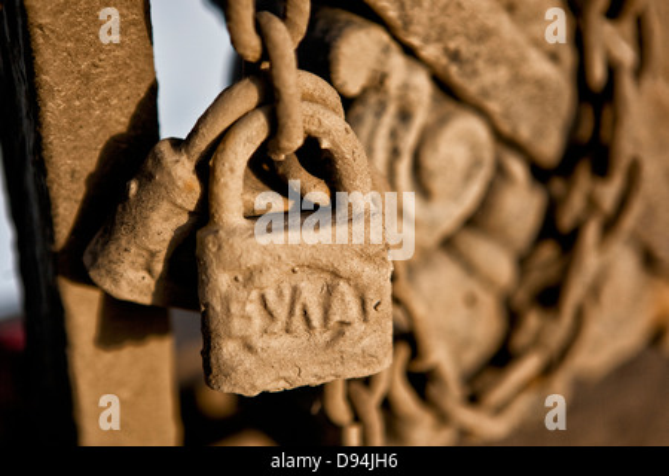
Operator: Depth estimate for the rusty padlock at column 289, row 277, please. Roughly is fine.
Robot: 228 millimetres
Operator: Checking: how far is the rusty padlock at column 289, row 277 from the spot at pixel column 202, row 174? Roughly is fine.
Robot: 35 millimetres
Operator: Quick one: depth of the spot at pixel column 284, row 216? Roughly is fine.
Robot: 229 millimetres
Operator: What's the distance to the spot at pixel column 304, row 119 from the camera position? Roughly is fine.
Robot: 218 millimetres
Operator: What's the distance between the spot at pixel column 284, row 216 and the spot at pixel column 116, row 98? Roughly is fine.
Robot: 60 millimetres
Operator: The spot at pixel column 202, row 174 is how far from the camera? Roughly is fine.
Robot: 228 millimetres
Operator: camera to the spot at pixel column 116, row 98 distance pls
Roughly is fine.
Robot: 244 millimetres
